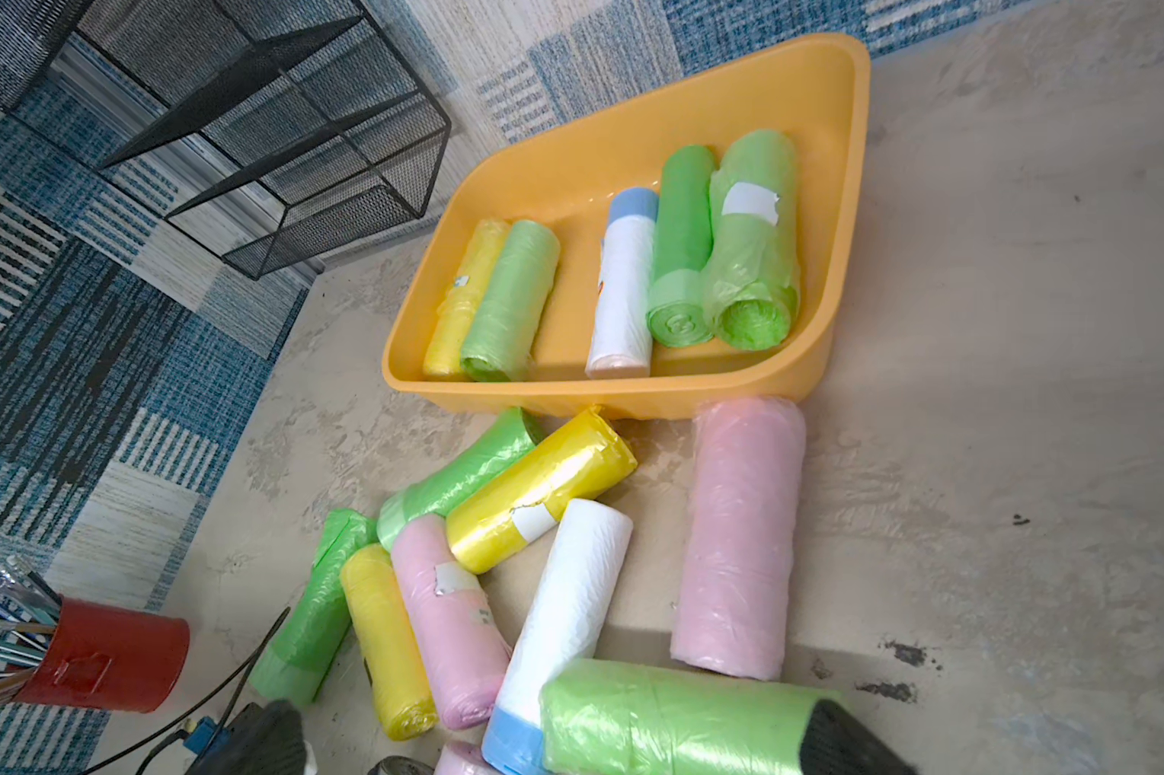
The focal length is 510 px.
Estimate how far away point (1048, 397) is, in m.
0.25
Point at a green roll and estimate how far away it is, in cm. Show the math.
Pixel: (506, 320)
Edges: (484, 295), (541, 311)
Apparent size = √((541 − 484)² + (311 − 295)²) = 59 px
Actual size ≈ 5.0 cm
Depth = focal length × actual size / apparent size = 510 × 5.0 / 59 = 43.2 cm
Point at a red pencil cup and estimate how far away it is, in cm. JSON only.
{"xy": [115, 653], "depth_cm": 50.3}
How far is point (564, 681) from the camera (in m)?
0.27
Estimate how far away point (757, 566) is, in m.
0.25
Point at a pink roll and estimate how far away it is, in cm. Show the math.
Pixel: (730, 637)
Edges: (690, 530), (793, 541)
Apparent size = √((793 − 690)² + (541 − 530)²) = 104 px
Actual size ≈ 5.0 cm
Depth = focal length × actual size / apparent size = 510 × 5.0 / 104 = 24.5 cm
